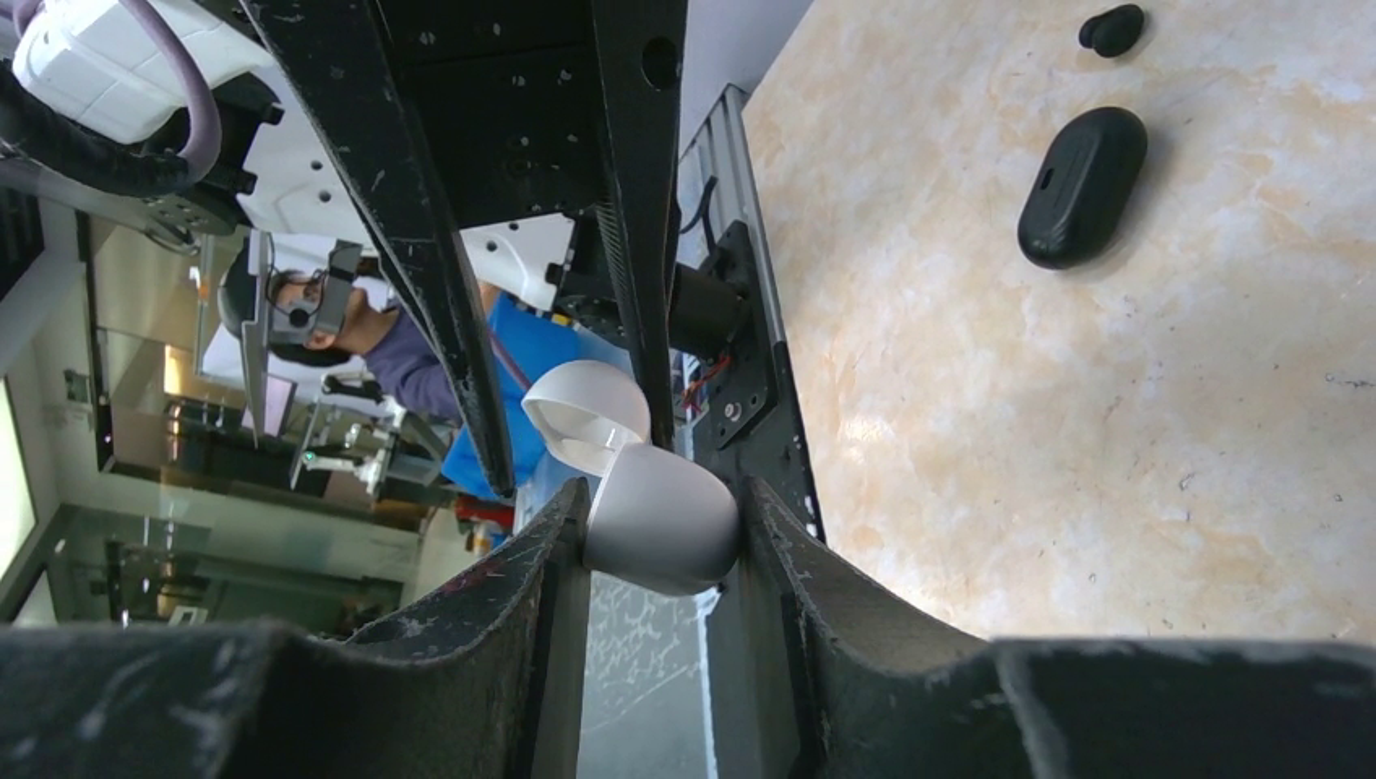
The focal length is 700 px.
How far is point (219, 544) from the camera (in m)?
4.440
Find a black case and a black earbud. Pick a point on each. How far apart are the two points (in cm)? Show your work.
Black case: pixel (1086, 177), depth ≈ 27.5 cm
Black earbud: pixel (1110, 33), depth ≈ 29.9 cm
Offset in the image plane ≈ 7.4 cm
Depth offset = 29.9 − 27.5 = 2.4 cm
Straight-line distance = √(offset in the image plane² + depth offset²) = √(7.4² + 2.4²) = 7.8 cm
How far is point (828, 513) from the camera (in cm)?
39.6
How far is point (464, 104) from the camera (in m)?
0.144
